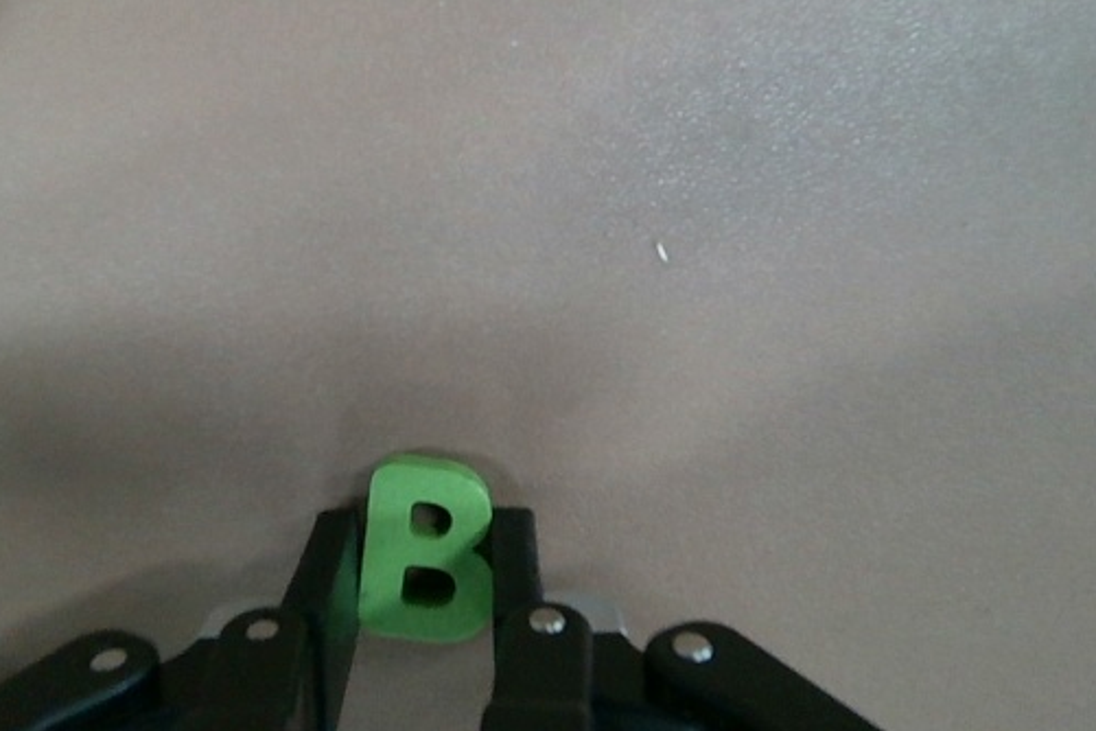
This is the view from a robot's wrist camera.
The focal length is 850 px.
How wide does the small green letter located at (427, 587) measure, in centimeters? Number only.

2.0

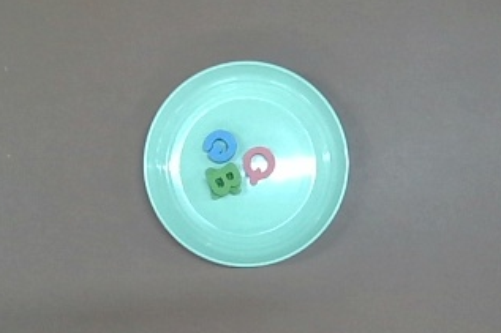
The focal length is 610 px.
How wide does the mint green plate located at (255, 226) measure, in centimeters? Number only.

19.8

